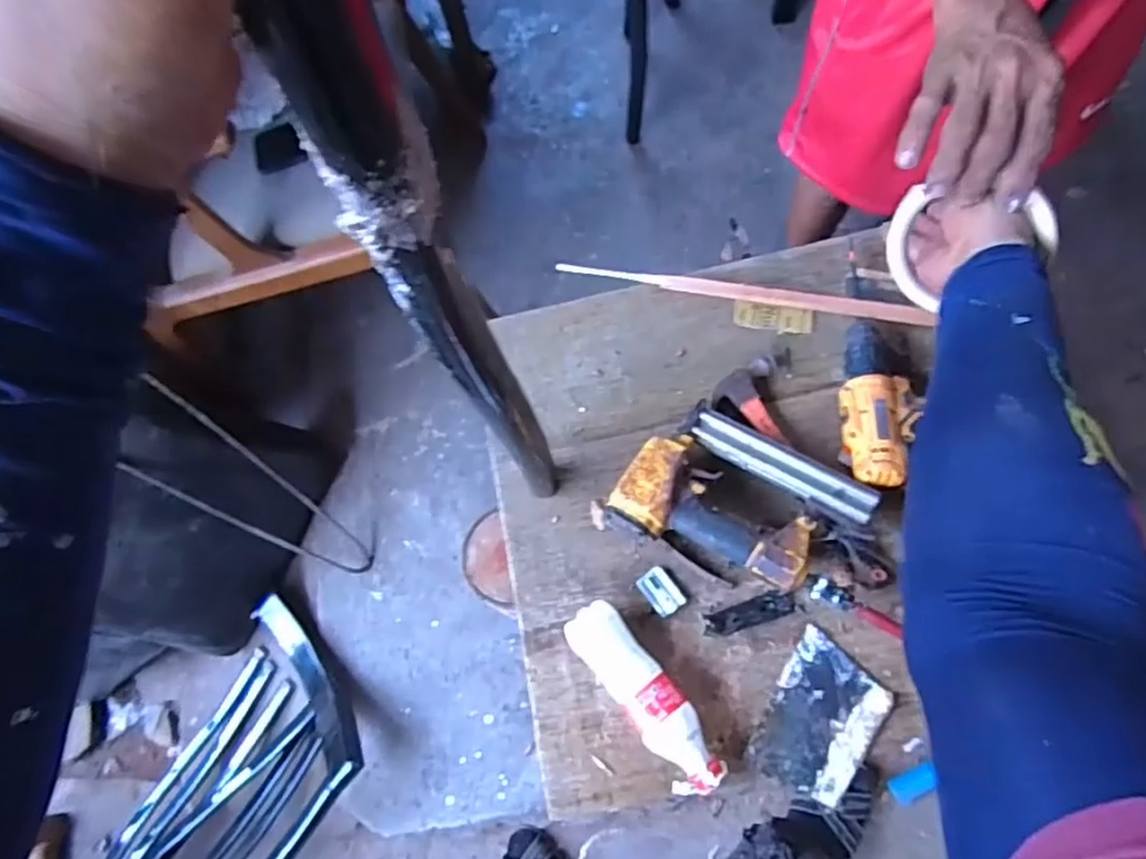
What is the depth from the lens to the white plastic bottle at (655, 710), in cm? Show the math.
Opposite edges: (581, 607), (713, 790)
True span parallel to the image plane ~ 21.5 cm
Span in pixels = sqrt((713 - 581)**2 + (790 - 607)**2) = 226 px
Focal length ~ 700 px
Distance = focal length * true span / span in pixels = 700 * 21.5 / 226 = 66.6 cm
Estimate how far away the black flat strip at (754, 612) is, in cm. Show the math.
Opposite edges: (704, 630), (794, 597)
True span parallel to the image plane ~ 9.7 cm
Span in pixels = sqrt((794 - 704)**2 + (630 - 597)**2) = 96 px
Distance = focal length * true span / span in pixels = 700 * 9.7 / 96 = 70.7 cm
